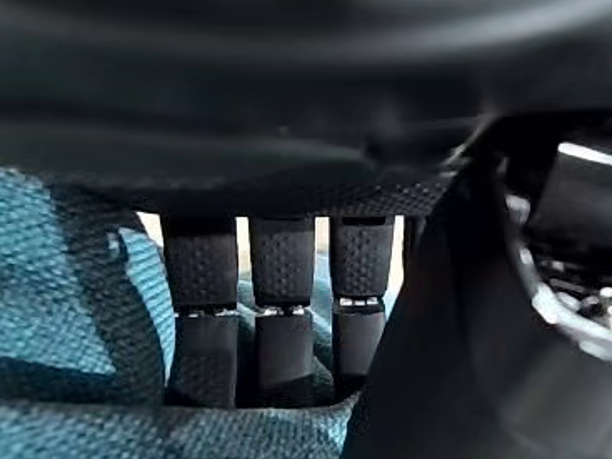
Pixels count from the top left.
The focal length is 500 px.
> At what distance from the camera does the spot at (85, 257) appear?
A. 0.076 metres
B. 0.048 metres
A.
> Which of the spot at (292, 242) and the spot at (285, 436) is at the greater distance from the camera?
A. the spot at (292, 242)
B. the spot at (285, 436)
A.
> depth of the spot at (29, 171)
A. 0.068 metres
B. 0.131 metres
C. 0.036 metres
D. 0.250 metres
A.
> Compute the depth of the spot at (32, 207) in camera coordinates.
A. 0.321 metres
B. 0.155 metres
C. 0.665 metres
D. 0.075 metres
D.
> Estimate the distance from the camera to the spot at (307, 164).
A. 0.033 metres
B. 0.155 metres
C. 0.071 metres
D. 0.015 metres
C.
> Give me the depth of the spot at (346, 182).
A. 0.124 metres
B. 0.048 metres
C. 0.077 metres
C.
